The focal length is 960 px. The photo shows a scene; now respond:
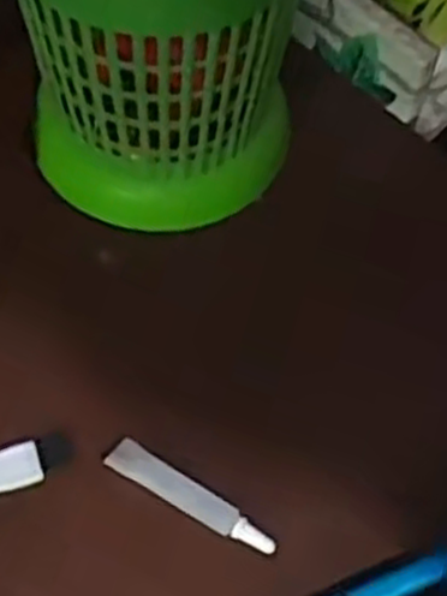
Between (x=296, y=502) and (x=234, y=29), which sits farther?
(x=296, y=502)

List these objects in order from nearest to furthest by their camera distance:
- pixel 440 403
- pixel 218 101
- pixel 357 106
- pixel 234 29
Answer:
1. pixel 234 29
2. pixel 218 101
3. pixel 440 403
4. pixel 357 106

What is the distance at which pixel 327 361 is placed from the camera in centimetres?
40.5

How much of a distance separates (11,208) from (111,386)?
0.303 feet

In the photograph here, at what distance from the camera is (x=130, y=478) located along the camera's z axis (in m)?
0.361

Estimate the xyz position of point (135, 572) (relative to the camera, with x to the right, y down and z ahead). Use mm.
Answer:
(-31, 97, 349)

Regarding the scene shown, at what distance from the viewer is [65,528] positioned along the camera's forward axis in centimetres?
35.6

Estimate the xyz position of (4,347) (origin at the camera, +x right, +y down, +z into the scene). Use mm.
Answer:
(-88, 20, 386)

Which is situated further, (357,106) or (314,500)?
(357,106)

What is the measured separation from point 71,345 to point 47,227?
0.056 metres

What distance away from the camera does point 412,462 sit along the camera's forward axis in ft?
1.265

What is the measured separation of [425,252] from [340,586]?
148mm

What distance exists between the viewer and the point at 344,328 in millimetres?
410

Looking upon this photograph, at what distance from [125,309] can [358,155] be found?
0.143m

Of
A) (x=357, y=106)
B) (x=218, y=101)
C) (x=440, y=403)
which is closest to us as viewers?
(x=218, y=101)

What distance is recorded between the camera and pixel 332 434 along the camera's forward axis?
390 millimetres

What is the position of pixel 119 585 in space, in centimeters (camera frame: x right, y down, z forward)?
(-3.7, 10.1, 34.8)

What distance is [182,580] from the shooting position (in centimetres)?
34.8

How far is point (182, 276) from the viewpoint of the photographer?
0.416m

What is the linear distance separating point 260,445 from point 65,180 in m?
0.142

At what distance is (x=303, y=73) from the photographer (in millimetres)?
474

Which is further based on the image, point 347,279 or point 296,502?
point 347,279

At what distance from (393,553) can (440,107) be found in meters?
0.247
